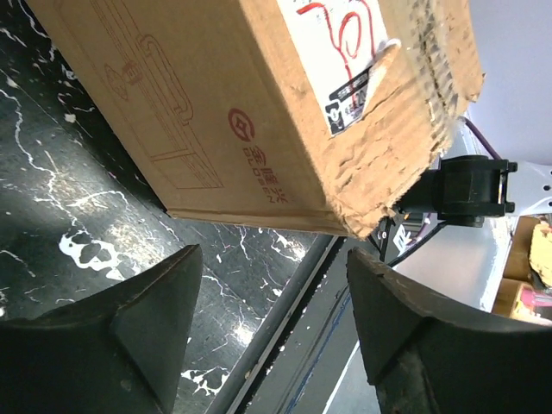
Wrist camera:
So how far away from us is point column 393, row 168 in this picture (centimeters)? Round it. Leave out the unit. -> 16
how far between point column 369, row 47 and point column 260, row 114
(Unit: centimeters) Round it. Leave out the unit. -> 6
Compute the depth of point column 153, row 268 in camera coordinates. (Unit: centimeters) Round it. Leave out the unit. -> 11
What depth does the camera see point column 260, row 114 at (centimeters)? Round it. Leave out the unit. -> 13
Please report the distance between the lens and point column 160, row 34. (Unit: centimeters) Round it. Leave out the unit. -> 13
